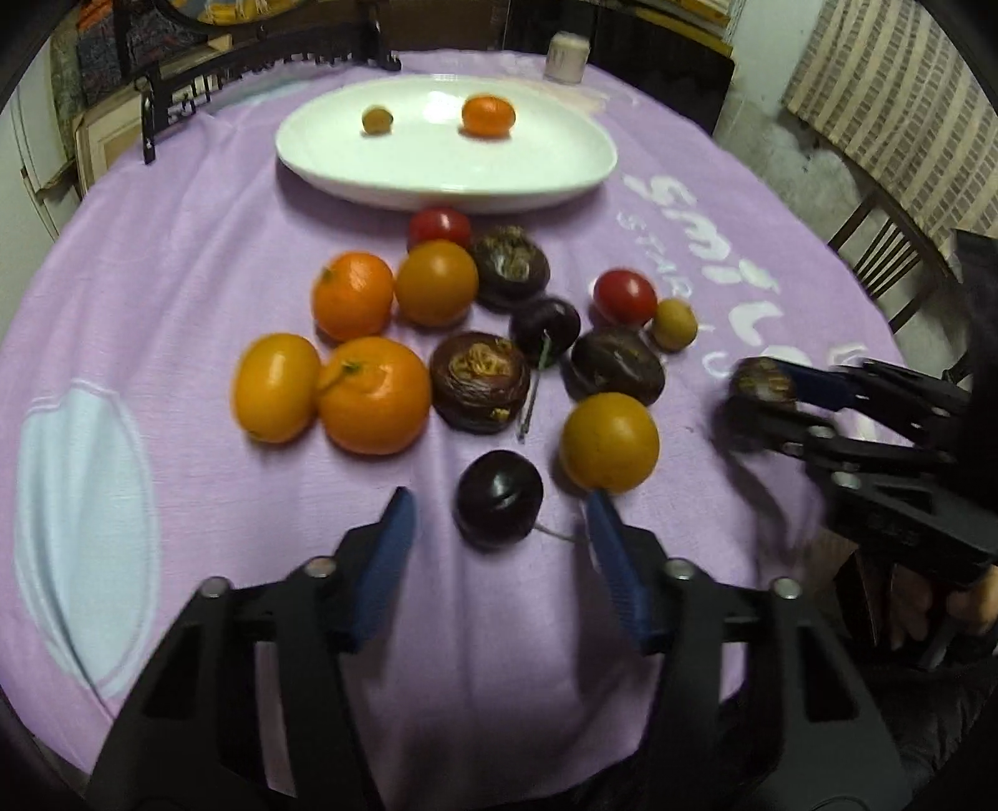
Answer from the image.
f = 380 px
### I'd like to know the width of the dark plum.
approximately 2.6 centimetres

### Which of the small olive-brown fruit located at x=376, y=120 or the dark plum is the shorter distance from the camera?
the dark plum

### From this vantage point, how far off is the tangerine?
approximately 24.6 centimetres

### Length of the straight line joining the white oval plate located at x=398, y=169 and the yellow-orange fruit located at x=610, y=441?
approximately 22.5 centimetres

